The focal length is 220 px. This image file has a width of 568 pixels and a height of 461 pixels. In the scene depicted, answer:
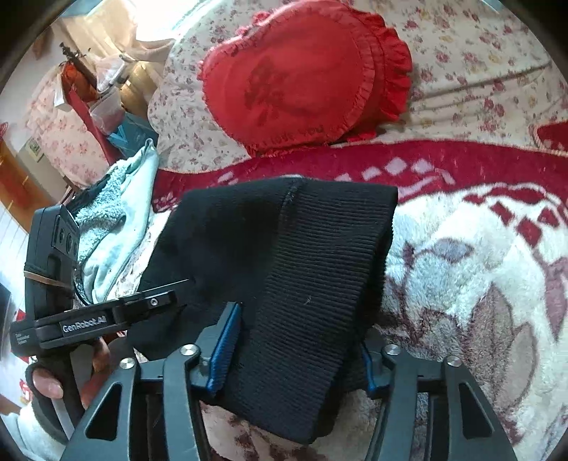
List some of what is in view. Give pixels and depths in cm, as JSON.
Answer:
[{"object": "light blue towel", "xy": [117, 220], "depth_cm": 42.5}, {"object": "pants", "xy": [319, 276], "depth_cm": 9.8}]

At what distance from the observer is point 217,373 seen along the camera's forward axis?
71 mm

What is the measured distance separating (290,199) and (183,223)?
0.105 metres

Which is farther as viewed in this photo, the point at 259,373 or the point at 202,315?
the point at 202,315

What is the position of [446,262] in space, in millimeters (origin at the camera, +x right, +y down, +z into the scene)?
(102, 7, 112)

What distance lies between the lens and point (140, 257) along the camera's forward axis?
35.5cm

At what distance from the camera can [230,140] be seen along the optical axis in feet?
1.758

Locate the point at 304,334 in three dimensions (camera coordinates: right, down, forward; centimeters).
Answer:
(0.8, 3.7, 9.1)

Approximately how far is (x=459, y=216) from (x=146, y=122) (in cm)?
132.4

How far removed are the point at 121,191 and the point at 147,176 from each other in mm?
88

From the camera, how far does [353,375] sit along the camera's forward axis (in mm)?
81

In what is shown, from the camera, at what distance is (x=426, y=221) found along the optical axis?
135 millimetres

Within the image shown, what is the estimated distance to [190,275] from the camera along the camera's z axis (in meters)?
0.157

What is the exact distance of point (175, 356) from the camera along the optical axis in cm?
7.1

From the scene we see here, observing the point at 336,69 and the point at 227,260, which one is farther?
the point at 336,69

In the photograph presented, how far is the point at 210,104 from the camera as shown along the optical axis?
382 mm

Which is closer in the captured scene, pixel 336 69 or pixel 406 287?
pixel 406 287

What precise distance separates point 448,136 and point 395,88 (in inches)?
4.71
